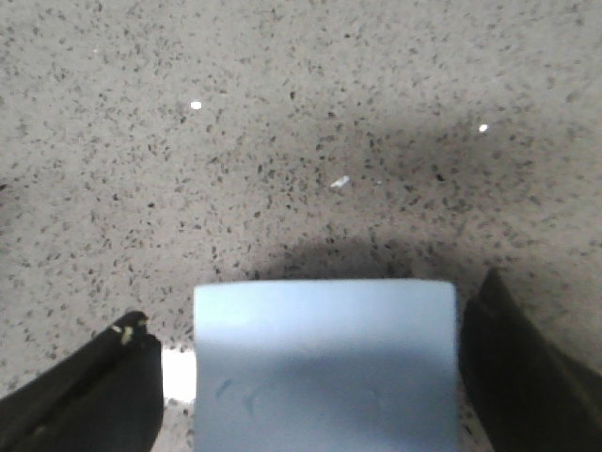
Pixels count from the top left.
**how far away is the point at 417,109 from the camera in this shot
Report lengths in cm. Leave out the unit.**
16.6

**So how far away from us is the point at 55,24 in this picture (cm)? Leave out the unit.**
18.4

**What's the distance to the point at 504,60 from the camera position (cm)? Leave out the unit.**
16.6

**At what distance from the camera does the point at 85,163 appear (cm)? Leave out the unit.**
17.5

